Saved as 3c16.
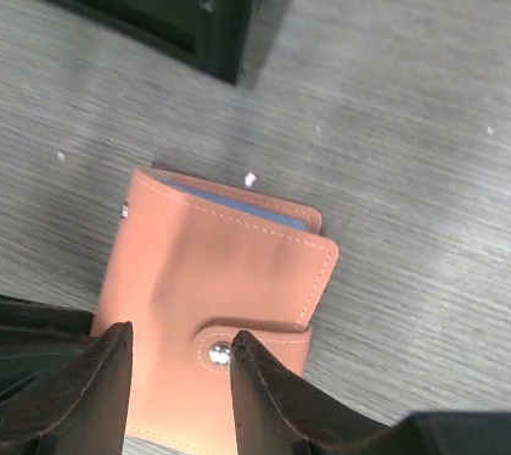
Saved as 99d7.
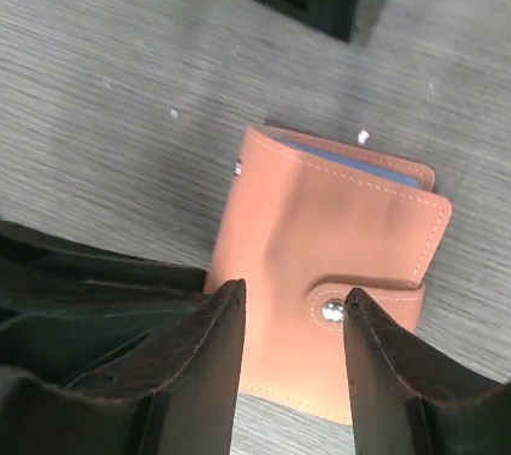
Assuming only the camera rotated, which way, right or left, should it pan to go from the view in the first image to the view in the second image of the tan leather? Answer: left
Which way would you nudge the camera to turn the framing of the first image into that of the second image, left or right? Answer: left
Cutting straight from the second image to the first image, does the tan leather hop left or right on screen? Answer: left
